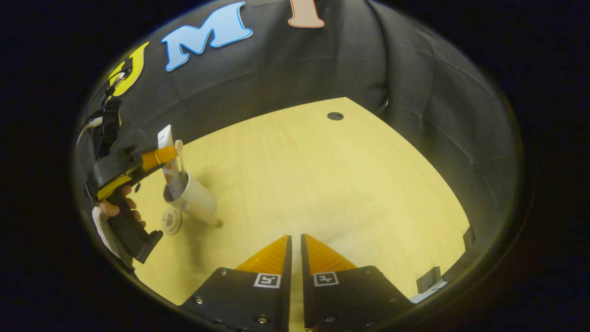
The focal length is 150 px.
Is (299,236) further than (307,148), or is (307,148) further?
(307,148)

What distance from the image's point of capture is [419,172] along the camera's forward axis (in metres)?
0.261

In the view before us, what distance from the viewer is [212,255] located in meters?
0.220

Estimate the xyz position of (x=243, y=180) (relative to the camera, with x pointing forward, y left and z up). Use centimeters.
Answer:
(32.5, 10.4, 0.0)

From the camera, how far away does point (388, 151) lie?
0.310 meters

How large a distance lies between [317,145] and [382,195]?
0.660 feet

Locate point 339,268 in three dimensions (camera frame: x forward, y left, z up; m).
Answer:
(0.083, -0.033, -0.068)

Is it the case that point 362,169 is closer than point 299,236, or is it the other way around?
point 299,236

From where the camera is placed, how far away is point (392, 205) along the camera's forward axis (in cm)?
23.4

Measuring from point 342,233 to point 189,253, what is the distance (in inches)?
11.85

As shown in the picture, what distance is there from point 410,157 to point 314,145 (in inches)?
9.99

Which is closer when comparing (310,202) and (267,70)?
(310,202)

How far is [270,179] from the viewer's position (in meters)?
0.315

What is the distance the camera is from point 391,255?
180mm

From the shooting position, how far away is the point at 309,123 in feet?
1.383

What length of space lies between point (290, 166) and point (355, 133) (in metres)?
0.211

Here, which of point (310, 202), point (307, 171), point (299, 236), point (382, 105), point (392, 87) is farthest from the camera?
point (382, 105)

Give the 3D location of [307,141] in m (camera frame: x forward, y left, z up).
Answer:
(0.371, -0.043, 0.111)

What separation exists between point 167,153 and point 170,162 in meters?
0.022

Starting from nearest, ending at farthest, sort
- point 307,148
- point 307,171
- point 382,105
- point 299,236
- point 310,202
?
1. point 299,236
2. point 310,202
3. point 307,171
4. point 307,148
5. point 382,105

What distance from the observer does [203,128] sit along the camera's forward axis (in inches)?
18.87

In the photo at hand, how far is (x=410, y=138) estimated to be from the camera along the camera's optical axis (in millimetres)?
489

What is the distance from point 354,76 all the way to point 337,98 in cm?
14.4
